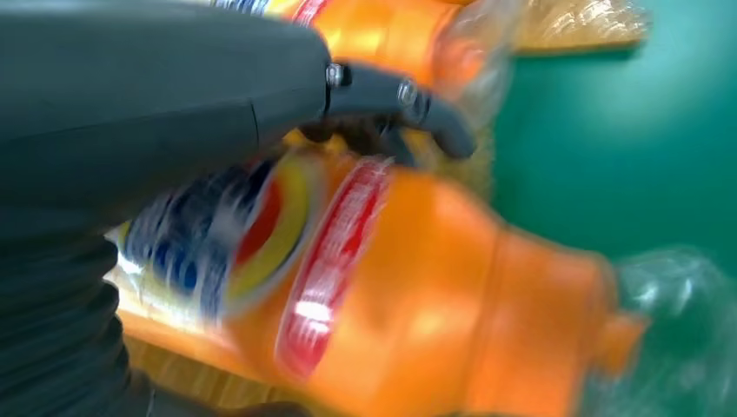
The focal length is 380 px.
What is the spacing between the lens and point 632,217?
0.590 feet

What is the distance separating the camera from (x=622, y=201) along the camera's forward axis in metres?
0.187

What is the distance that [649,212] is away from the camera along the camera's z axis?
0.180 meters

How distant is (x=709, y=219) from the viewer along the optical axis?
6.84 inches
